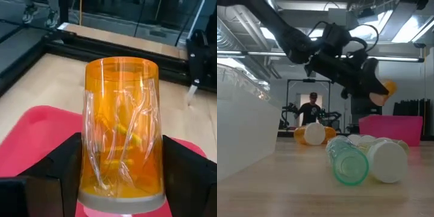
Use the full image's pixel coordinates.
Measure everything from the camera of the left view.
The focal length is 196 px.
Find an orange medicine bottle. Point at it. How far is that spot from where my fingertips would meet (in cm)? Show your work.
Where the fingertips would meet: at (123, 144), depth ≈ 11.0 cm
Orange medicine bottle: at (121, 126), depth ≈ 8.8 cm
Forward = object depth - fingertip depth = 8.8 - 11.0 = -2.2 cm
Right of the fingertips ≈ -0.3 cm
Down from the fingertips ≈ -1.2 cm
Total distance = sqrt(forward^2 + right^2 + down^2) = sqrt((-2.2)^2 + (-0.3)^2 + (-1.2)^2) = 2.5 cm
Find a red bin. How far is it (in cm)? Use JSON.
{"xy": [37, 130], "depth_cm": 21.1}
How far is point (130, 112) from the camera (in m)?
0.09
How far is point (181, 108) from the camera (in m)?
0.33
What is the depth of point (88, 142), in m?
0.09
